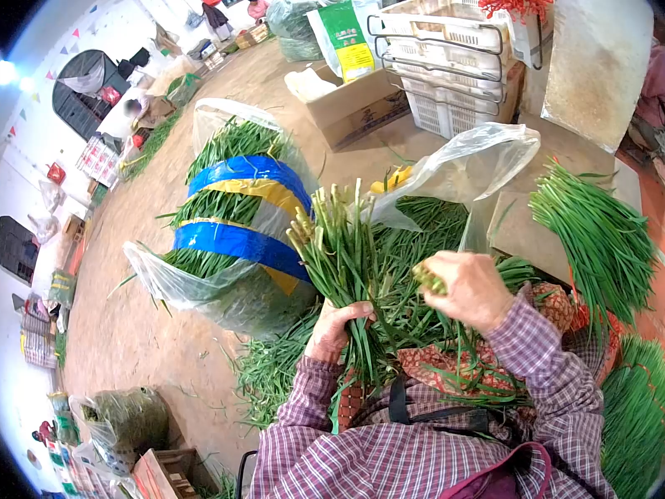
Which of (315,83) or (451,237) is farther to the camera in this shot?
(315,83)

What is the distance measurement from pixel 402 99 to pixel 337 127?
358mm

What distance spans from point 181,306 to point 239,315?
16.6cm

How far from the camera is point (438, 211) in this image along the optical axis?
2.730 ft

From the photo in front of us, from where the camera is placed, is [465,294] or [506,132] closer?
[465,294]

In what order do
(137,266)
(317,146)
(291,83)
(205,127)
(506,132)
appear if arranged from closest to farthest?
(506,132)
(137,266)
(205,127)
(291,83)
(317,146)

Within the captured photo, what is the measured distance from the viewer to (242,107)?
53.2cm

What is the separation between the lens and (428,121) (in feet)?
3.232

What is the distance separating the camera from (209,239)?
491 mm

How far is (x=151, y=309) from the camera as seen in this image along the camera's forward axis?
4.350 feet

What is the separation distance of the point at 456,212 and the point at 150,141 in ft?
12.572

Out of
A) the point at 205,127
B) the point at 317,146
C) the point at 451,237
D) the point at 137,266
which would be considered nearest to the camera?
the point at 137,266

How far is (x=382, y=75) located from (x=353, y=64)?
19.2cm

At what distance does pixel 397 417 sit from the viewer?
0.349m

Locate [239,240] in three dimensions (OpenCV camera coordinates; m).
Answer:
(-0.187, -0.018, 0.490)

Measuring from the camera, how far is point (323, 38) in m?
0.914

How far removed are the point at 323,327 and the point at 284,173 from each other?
355mm

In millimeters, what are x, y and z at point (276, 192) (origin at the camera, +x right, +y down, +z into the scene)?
(-122, -121, 532)

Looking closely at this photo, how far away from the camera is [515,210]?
1.347 feet

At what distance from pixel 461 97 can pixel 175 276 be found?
1.000m

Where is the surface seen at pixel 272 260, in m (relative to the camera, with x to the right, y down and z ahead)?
(-0.128, 0.023, 0.531)

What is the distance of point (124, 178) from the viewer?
2660 millimetres

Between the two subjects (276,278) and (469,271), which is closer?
(469,271)
